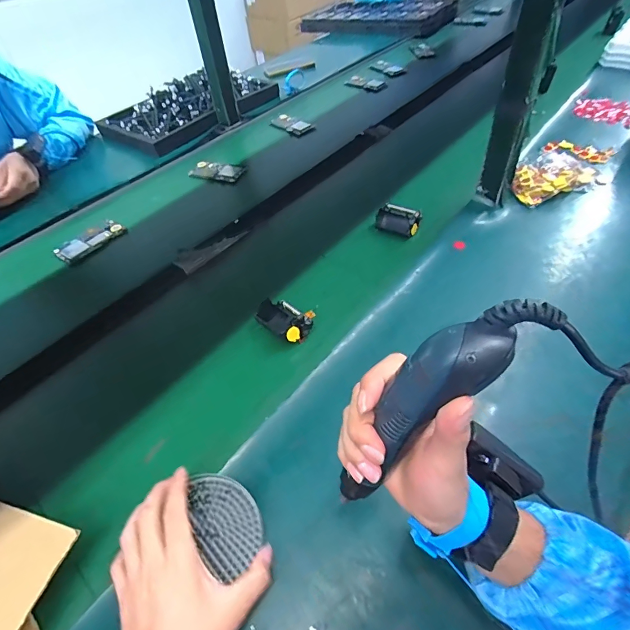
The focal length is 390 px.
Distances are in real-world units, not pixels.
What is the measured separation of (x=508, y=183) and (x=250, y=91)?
804mm

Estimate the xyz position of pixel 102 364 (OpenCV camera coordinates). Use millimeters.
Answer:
(-327, 77, 600)

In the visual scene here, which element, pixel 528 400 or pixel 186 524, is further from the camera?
pixel 528 400

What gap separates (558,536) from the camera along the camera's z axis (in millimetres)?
299

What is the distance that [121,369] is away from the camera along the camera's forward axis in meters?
0.62

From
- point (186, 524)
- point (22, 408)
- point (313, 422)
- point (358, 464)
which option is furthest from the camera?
point (22, 408)

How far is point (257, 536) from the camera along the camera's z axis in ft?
1.24

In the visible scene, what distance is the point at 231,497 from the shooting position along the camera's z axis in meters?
0.40

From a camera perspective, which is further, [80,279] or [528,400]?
[80,279]

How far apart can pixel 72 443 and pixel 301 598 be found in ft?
1.34

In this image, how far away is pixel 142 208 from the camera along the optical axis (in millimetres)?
813

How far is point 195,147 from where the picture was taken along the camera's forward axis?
1.01m

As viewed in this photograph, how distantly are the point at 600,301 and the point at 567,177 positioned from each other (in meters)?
0.28

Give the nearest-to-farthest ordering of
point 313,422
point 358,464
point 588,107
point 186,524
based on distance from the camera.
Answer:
point 358,464 → point 186,524 → point 313,422 → point 588,107

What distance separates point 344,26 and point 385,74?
0.51 m

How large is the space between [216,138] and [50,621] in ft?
3.30

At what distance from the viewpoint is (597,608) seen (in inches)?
11.18

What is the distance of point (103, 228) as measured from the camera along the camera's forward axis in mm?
764

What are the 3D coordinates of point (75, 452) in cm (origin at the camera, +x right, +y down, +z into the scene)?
(-34.8, 20.0, 56.8)

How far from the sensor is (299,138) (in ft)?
3.22

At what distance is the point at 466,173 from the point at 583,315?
1.009 ft

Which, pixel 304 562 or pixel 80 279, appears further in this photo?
pixel 80 279

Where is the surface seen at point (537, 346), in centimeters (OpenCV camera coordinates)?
(29.1, 4.1, 51.2)
